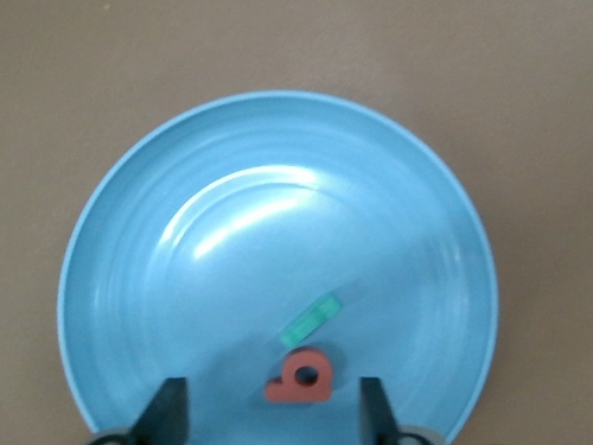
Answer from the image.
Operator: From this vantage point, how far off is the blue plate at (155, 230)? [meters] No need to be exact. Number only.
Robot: 0.22
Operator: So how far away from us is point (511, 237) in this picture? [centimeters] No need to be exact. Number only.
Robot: 24
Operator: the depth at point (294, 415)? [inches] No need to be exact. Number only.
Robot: 9
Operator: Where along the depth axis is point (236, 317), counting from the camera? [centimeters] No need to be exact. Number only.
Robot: 23
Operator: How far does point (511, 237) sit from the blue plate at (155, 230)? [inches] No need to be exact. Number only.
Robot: 7
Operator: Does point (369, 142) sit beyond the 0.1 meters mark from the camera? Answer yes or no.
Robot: yes
